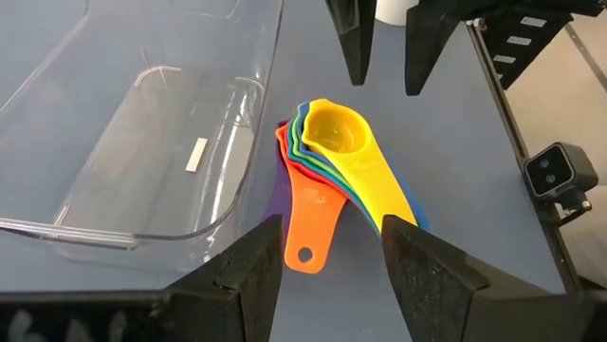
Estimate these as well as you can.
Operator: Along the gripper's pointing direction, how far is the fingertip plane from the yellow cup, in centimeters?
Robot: 14.6 cm.
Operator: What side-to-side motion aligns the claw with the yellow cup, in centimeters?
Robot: Right: 1.5 cm.
